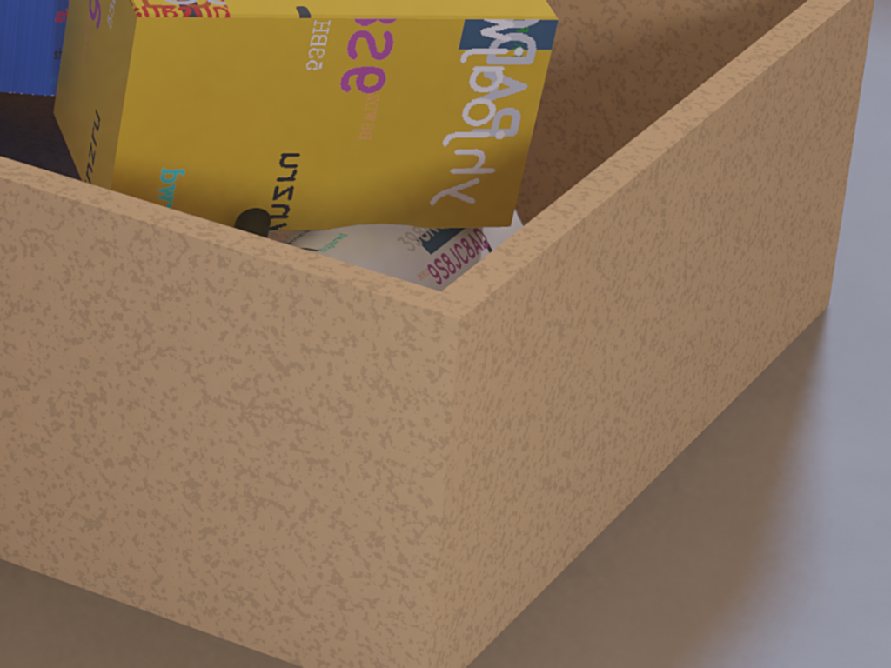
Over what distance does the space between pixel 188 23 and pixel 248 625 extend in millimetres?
173

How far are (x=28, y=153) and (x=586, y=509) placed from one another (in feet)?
1.015

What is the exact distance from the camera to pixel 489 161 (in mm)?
1048

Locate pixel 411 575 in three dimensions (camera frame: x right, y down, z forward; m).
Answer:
(-0.009, 0.065, 0.924)

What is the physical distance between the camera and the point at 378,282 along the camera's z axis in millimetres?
900

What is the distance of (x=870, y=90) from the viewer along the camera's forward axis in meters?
1.353

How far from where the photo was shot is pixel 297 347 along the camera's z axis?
35.93 inches

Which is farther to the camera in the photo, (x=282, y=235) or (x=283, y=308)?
(x=282, y=235)

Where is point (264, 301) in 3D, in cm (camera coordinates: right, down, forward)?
(-4.8, -0.9, 91.2)

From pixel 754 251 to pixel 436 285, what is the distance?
11.1 centimetres

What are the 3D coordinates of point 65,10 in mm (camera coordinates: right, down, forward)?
(-118, -101, 1076)

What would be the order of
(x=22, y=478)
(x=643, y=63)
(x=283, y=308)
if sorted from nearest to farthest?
(x=283, y=308) < (x=22, y=478) < (x=643, y=63)

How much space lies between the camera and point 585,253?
37.54 inches

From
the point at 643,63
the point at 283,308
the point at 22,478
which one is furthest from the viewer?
the point at 643,63

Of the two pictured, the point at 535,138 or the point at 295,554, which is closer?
the point at 295,554

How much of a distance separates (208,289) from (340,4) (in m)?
0.126

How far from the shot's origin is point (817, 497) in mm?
1062

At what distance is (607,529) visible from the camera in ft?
3.394

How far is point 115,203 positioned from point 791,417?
275 millimetres

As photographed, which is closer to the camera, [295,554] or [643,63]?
[295,554]

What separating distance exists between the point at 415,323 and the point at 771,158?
0.223 meters

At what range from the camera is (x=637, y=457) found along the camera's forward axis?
104.3 cm

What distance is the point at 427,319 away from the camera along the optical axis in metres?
0.889
